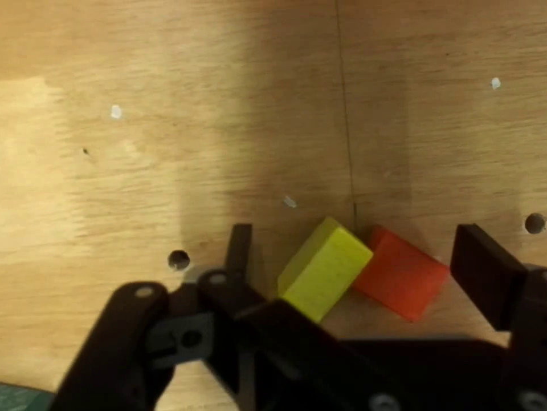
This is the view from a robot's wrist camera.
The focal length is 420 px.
Operator: For this image, determine the depth of the red block at [402, 277]. Measure in cm.
Robot: 16.9cm
Operator: What's the length of the vector from the yellow block at [326, 273] to the red block at [402, 277]? Measure in cm.
Robot: 3.5cm
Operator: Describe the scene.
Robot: A black robotic gripper is open above a light wooden surface, with a yellow block and a red block touching or nearly touching between its fingers. The wood has a few dark holes, some small pale marks and a thin dark line running down it. A bit of something dark green shows in the bottom left corner.
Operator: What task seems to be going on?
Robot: Picking up or moving small blocks
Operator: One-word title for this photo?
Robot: Blocks
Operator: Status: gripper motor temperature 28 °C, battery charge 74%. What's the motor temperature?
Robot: The gripper motor temperature is 28 °C.
